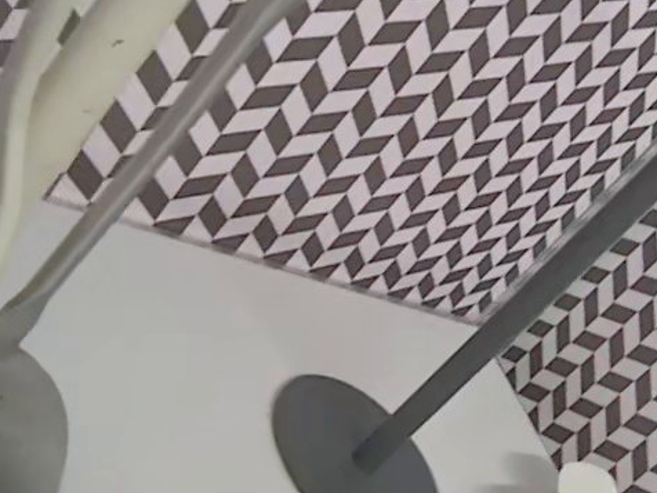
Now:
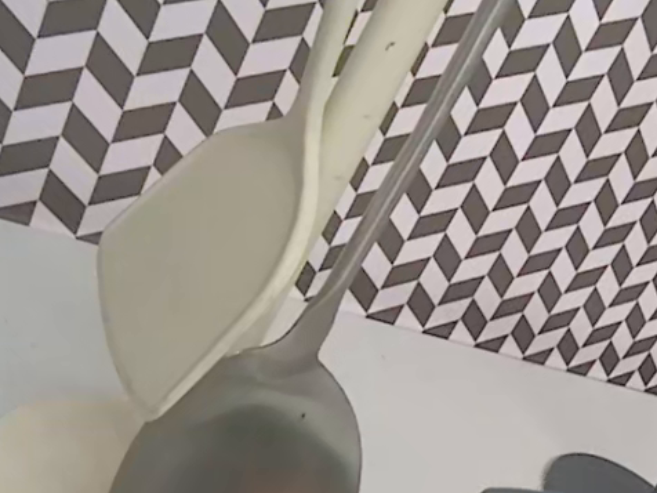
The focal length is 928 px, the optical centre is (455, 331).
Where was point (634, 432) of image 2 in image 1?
[372, 352]
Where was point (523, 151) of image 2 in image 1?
[278, 52]
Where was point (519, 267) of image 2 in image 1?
[266, 168]
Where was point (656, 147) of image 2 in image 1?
[419, 70]
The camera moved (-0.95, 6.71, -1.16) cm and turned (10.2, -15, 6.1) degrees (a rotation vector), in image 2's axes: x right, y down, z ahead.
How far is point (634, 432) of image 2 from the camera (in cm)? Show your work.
Match in image 1: (372, 352)
Lens distortion: small, but non-square pixels can throw off triangulation
Estimated depth: about 76.5 cm
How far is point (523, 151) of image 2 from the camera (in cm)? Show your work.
Match in image 1: (278, 52)
Lens distortion: small, but non-square pixels can throw off triangulation
Estimated depth: about 64.8 cm
